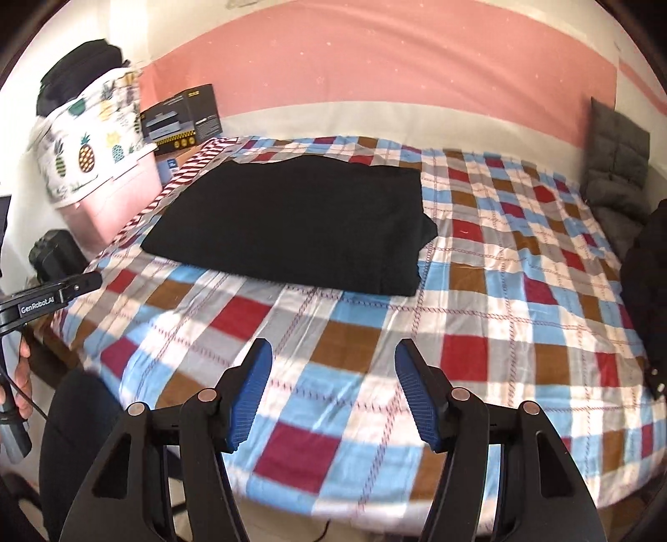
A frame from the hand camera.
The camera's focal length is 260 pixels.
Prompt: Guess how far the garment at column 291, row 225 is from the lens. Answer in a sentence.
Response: The garment at column 291, row 225 is at a depth of 0.397 metres.

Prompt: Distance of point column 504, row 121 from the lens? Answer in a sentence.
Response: The image puts point column 504, row 121 at a depth of 0.590 metres.

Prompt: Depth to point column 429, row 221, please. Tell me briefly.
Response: The depth of point column 429, row 221 is 0.423 metres.

